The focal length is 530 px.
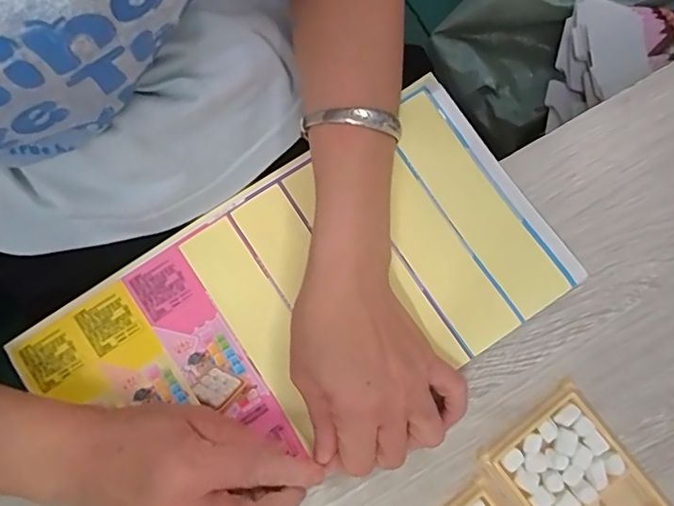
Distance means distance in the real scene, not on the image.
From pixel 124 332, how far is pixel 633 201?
1.154 feet

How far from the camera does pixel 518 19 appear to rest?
0.915 m

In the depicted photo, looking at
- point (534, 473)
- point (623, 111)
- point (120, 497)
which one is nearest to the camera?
point (120, 497)

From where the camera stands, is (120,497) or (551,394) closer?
(120,497)

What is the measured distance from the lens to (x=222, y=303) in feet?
1.165

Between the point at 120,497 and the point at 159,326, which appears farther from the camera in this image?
the point at 159,326

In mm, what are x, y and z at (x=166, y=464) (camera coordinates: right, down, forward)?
(-87, 108, 280)

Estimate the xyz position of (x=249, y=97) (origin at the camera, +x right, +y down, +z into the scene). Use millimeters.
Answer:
(-53, -95, 329)

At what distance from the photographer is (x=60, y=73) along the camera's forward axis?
21.0cm

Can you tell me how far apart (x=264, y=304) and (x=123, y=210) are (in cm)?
10.4

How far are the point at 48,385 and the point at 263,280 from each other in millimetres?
150

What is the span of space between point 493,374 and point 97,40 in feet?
0.933

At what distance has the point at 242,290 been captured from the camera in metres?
0.356

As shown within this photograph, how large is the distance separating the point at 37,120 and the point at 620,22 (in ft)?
2.556

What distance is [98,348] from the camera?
0.353 meters

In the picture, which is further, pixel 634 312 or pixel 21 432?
pixel 634 312

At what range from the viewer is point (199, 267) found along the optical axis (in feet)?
1.171

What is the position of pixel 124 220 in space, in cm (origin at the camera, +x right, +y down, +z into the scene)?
(-13.2, -2.0, 34.4)

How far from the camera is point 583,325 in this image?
345 mm

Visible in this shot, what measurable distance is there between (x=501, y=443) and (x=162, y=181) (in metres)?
0.266

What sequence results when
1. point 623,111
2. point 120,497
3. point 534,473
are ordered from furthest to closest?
point 623,111 > point 534,473 > point 120,497

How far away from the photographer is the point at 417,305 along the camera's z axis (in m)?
0.350

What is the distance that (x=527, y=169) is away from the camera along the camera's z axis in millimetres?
377
